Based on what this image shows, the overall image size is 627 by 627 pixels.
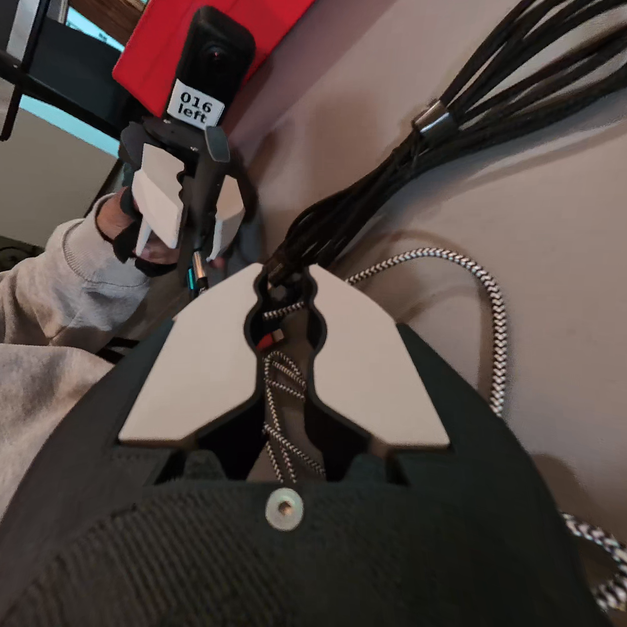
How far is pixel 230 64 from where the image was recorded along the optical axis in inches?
8.29

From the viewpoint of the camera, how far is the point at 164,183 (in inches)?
6.91

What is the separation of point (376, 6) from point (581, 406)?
0.26m

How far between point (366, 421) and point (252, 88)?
13.60 inches

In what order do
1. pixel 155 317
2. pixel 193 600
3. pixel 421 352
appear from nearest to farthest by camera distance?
pixel 193 600 → pixel 421 352 → pixel 155 317

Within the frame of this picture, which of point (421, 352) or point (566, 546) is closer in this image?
point (566, 546)

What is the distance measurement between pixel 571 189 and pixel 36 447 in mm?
382

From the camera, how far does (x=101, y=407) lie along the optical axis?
6.8cm

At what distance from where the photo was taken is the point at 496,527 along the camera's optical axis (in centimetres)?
5.9

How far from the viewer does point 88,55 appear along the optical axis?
922 millimetres

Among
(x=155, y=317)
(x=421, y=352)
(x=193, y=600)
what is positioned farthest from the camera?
(x=155, y=317)

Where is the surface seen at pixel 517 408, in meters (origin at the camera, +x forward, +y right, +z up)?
(0.120, 0.069, -0.031)

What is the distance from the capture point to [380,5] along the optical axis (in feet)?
0.68

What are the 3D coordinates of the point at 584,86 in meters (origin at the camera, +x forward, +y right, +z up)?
(0.125, 0.102, 0.087)

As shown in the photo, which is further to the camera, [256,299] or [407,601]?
[256,299]

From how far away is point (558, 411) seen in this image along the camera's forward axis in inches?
4.47

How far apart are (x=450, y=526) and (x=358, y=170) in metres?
0.18

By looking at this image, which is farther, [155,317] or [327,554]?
[155,317]

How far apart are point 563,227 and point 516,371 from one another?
0.05 m

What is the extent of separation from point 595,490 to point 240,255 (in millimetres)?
221

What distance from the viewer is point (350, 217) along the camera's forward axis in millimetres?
161

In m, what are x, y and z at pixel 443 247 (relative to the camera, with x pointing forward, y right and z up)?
(0.147, 0.057, 0.031)

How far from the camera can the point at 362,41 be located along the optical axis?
0.21 m
